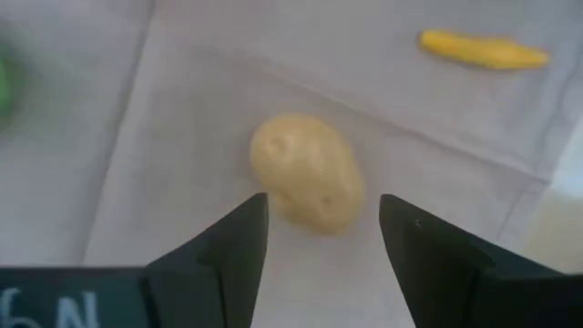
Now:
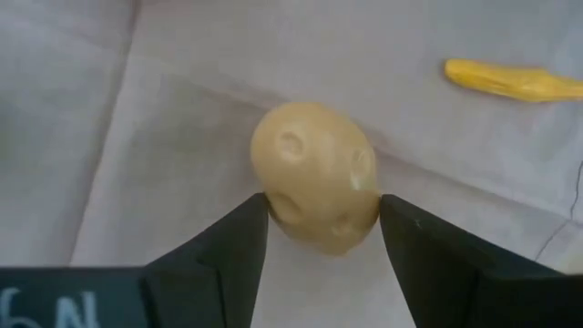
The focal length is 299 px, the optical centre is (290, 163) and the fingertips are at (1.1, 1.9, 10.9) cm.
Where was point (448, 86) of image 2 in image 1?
[424, 55]
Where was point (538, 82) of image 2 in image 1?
[502, 50]
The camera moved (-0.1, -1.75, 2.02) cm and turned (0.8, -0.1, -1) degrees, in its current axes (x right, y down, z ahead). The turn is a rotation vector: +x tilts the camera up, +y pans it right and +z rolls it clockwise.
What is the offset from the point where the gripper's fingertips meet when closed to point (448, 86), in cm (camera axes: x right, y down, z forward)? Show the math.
Same point in image 1: (424, 55)
Lens distortion: small
Corrected for the turn = (424, 55) rotated by (-0.8, 0.1, 1) degrees = (426, 62)
Shift in y = 62 - 86 = -24 px
Pixels from centre = 62 - 163 = -101 px
Depth = (focal length × move down - pixels from centre × move ahead) / shift = (299 × (-1.75) - (-101) × 2.02) / (-24) = (-523.25 - (-204.02)) / (-24) = -319.23 / (-24) = 13.3 cm
Right of the camera = (x - centre x) × depth / focal length = (448 - 290) × 13.3 / 299 = 7.0 cm
Down from the camera = (y - centre y) × depth / focal length = (86 - 163) × 13.3 / 299 = -3.4 cm
Offset = (right, down, depth) - fingertips = (7.0, -3.4, 13.3) - (1.1, 1.9, 10.9) = (5.9, -5.3, 2.4) cm
Between the fingers? no
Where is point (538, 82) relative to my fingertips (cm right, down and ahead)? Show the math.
Same point in image 1: (502, 50)
Lens distortion: small
Corrected for the turn = (502, 50) rotated by (-0.8, 0.1, 1) degrees = (504, 58)
Shift in x = 504 - 538 = -34 px
Pixels from centre = 504 - 290 = 214 px
Depth = (focal length × move right - pixels from centre × move ahead) / shift = (299 × (-0.1) - 214 × 2.02) / (-34) = (-29.9 - 432.28) / (-34) = -462.18 / (-34) = 13.6 cm
Right of the camera ≈ 11.5 cm
Down from the camera ≈ -3.8 cm
Offset = (right, down, depth) - fingertips = (11.5, -3.8, 13.6) - (1.1, 1.9, 10.9) = (10.4, -5.7, 2.7) cm
Between the fingers? no
